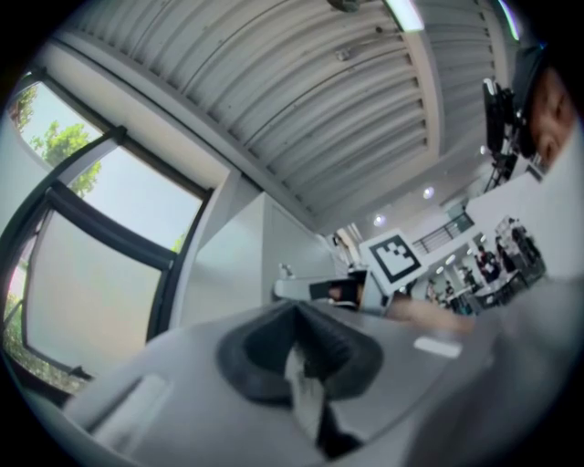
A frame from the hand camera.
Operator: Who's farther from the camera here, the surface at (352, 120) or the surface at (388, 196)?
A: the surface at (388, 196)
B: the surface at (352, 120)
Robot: A
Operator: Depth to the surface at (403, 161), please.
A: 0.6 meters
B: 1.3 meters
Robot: B
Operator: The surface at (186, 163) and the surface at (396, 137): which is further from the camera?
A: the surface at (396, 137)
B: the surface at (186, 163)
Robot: A
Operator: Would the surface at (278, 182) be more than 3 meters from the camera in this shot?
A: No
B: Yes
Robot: A
